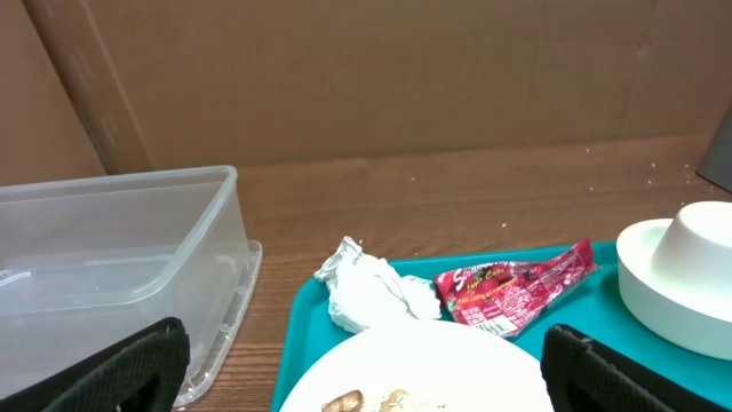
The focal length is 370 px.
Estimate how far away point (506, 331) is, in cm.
28.2
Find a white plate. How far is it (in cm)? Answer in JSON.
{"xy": [438, 359], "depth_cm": 25.6}
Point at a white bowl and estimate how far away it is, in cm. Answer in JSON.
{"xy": [675, 252], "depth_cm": 25.4}
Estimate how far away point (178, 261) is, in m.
0.242
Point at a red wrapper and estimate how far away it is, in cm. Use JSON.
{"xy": [496, 295], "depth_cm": 30.3}
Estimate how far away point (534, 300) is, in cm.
29.7
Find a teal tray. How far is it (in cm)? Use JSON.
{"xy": [590, 309], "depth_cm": 29.9}
